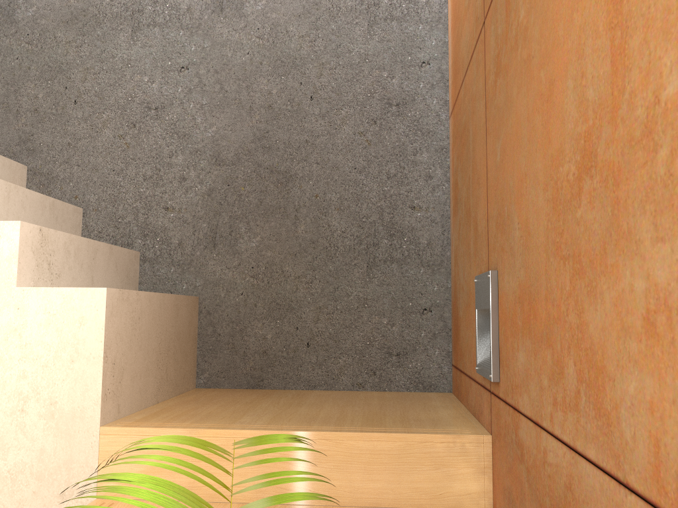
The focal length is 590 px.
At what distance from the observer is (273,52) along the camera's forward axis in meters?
2.43

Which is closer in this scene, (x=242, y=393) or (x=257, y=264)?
(x=242, y=393)

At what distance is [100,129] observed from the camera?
8.04ft

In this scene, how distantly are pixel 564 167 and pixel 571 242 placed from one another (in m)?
0.12

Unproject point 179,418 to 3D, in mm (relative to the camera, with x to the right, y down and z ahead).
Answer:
(-449, 462, 1650)

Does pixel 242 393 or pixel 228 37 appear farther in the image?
pixel 228 37

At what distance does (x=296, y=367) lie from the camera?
2.30 metres

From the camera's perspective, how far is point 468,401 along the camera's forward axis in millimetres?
1838

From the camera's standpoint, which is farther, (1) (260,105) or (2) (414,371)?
(1) (260,105)

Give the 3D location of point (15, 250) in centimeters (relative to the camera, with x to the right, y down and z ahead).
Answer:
(-87, -1, 159)

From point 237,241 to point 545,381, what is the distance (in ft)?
5.22

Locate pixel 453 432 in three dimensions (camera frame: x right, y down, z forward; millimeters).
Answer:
(291, 452, 1488)

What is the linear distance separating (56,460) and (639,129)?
1531 millimetres

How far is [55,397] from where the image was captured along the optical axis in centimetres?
154

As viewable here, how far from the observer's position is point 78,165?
244 cm

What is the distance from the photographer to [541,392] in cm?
101

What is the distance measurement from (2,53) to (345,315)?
1847 mm

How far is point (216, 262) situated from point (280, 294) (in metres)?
0.29

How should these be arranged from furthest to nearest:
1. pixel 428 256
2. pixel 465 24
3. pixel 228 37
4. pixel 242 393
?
pixel 228 37
pixel 428 256
pixel 242 393
pixel 465 24

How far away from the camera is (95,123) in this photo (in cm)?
246

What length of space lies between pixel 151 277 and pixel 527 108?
5.65ft

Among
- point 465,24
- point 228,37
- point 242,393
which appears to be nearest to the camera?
point 465,24

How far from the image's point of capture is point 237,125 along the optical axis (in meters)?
2.41
